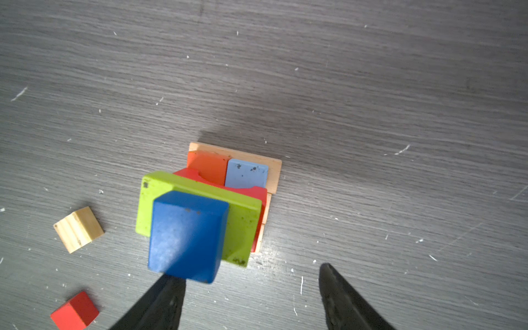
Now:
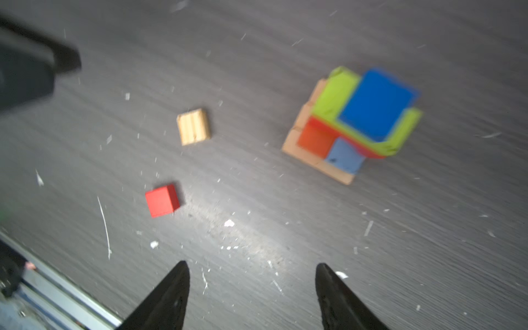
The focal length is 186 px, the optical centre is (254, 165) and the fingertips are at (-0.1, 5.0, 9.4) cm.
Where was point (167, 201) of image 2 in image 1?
[77, 317]
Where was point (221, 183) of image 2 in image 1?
[132, 276]
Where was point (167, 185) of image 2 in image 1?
[79, 293]
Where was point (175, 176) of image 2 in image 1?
[83, 282]
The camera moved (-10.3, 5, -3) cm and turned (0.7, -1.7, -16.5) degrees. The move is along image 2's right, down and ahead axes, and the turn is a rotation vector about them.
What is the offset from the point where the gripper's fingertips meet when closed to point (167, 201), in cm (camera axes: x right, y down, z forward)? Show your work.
In image 1: (77, 317)
Lens distortion: small
Corrected for the turn = (77, 317) rotated by (-0.7, 1.7, 16.5) degrees = (51, 261)
Shift in x = 51 - 167 = -116 px
Pixels from centre = 51 - 254 = -203 px
Depth = (focal length * move right - pixels from centre * move ahead) / shift = (186 * (-10.3) - (-203) * (-3)) / (-116) = (-1915.8 - 609) / (-116) = -2524.8 / (-116) = 21.8 cm
Right of the camera: about -10.2 cm
Down from the camera: about 4.0 cm
From the fingertips = (right, down, depth) - fingertips = (-10.2, 4.0, 21.8) - (-0.1, 5.0, 9.4) = (-10.1, -1.0, 12.4) cm
Between the fingers? no
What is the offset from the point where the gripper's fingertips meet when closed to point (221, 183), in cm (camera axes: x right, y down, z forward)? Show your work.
In image 1: (132, 276)
Lens distortion: small
Corrected for the turn = (132, 276) rotated by (-0.7, 1.7, 16.5) degrees = (113, 239)
Shift in x = 113 - 221 = -108 px
Pixels from centre = 113 - 254 = -141 px
Depth = (focal length * move right - pixels from centre * move ahead) / shift = (186 * (-10.3) - (-141) * (-3)) / (-108) = (-1915.8 - 423) / (-108) = -2338.8 / (-108) = 21.7 cm
Right of the camera: about -3.9 cm
Down from the camera: about 1.9 cm
From the fingertips = (right, down, depth) - fingertips = (-3.9, 1.9, 21.7) - (-0.1, 5.0, 9.4) = (-3.8, -3.1, 12.3) cm
Between the fingers? no
